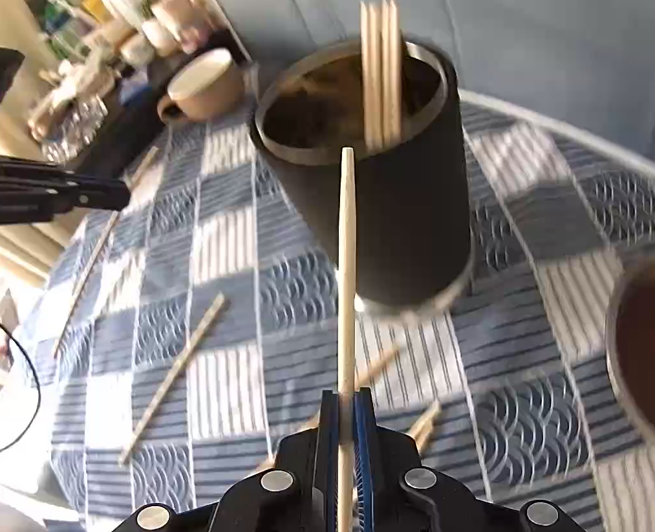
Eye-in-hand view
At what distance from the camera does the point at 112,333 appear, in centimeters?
38 cm
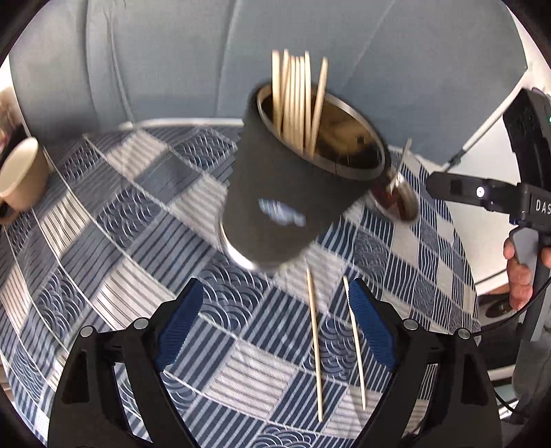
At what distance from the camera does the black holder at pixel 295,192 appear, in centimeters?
12 cm
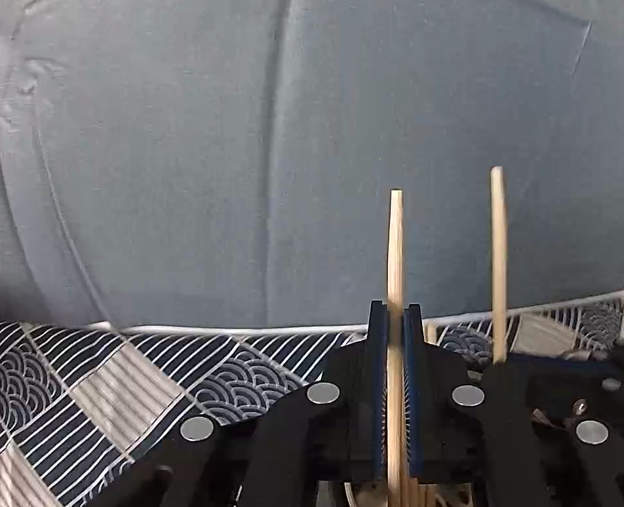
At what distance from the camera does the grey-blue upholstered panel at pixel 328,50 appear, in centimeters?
20 cm
